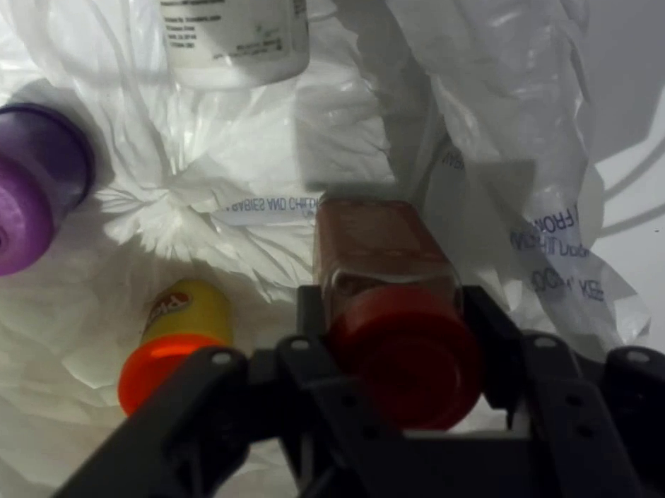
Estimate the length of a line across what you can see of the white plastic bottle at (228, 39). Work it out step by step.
Actual size ≈ 4.3 cm
Endpoints: (165, 39), (309, 39)
Size in pixels = 309 − 165 = 144 px
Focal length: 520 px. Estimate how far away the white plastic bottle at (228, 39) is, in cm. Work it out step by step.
Distance = focal length × actual size / size in pixels = 520 × 4.3 / 144 = 15.5 cm
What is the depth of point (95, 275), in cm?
22.9
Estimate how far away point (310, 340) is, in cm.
12.7
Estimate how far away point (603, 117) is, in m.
0.236
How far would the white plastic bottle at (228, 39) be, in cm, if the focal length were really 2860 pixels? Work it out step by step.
Distance = focal length × actual size / size in pixels = 2860 × 4.3 / 144 = 85.4 cm
